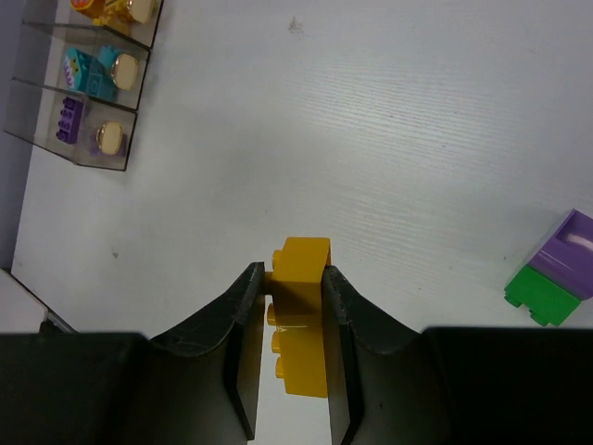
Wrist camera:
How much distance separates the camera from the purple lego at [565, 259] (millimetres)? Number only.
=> 181
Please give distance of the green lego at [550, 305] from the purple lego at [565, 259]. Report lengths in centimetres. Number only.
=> 3.1
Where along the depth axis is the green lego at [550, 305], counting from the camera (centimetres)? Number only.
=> 19.5
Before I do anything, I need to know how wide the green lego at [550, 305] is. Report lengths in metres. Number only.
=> 0.020
